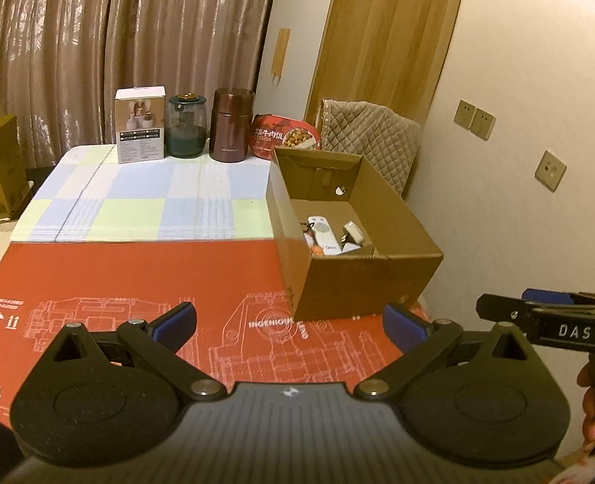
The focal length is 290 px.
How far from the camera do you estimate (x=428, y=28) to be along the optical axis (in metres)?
0.732

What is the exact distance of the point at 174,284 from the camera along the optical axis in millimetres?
415

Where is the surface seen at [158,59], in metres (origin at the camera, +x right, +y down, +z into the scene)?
(-0.750, -0.990, 1.200)

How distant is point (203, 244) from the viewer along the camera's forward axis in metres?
0.499

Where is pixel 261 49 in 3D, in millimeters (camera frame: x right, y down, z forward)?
(-189, -1042, 1302)

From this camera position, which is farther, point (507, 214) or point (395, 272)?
point (507, 214)

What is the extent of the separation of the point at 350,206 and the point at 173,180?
434 mm

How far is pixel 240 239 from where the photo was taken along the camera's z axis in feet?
1.736

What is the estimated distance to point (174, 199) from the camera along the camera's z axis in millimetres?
577

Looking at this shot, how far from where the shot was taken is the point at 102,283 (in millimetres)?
376

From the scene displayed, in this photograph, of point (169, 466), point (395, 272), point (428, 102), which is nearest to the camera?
point (169, 466)

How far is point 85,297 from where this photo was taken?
0.347 metres

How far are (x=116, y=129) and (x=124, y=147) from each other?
0.055 metres

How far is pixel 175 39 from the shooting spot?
113.4 centimetres

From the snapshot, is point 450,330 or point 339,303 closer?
point 450,330

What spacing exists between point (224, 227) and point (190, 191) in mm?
150

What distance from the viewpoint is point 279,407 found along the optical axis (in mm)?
55

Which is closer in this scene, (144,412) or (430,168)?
(144,412)

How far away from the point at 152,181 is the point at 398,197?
54.3 centimetres

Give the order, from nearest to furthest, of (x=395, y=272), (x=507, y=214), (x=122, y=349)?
(x=122, y=349) → (x=395, y=272) → (x=507, y=214)

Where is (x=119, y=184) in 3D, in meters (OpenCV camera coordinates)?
(-0.417, -0.134, 0.575)

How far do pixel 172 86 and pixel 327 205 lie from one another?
1.232 m

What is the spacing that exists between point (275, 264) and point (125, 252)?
0.878 ft
